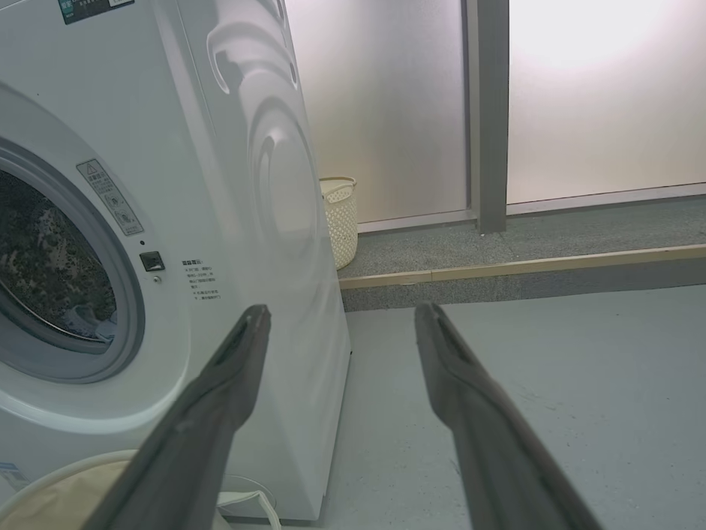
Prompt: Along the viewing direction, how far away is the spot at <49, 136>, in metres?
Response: Approximately 0.356 m

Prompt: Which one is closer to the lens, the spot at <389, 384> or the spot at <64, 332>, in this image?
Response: The spot at <64, 332>

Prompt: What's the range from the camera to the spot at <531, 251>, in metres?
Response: Approximately 1.097 m

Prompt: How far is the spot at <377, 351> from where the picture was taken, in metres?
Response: Approximately 0.985 m

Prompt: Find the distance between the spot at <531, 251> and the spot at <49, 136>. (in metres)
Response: Approximately 1.118 m

